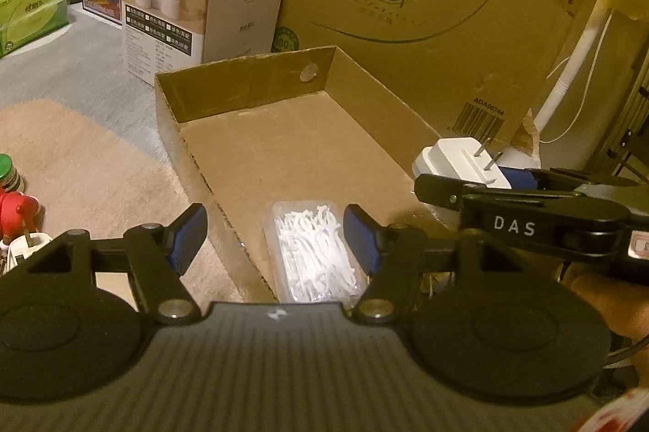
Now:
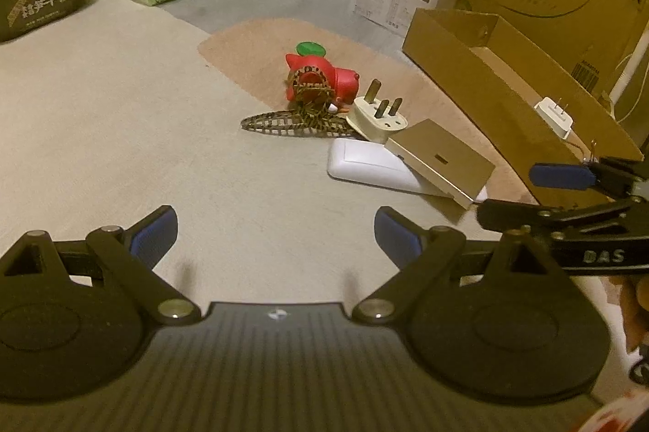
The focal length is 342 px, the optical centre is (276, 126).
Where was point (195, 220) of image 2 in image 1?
out of view
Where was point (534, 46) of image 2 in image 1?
[384, 91]
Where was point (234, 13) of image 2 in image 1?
out of view
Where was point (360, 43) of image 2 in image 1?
[103, 126]
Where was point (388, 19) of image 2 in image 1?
hidden
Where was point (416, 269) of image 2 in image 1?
on the gripper
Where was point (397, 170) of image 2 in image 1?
hidden
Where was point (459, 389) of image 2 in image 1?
on the gripper
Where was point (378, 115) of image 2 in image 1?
hidden
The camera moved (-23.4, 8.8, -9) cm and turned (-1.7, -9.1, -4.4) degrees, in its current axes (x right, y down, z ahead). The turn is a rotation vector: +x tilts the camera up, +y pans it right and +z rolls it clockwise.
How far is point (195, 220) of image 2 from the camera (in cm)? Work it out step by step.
Same point in image 1: out of view, so can't triangulate
Estimated depth ≈ 21.9 cm
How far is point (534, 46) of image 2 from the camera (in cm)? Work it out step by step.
Same point in image 1: (384, 91)
Lens distortion: too large to triangulate
Estimated depth ≈ 40.8 cm
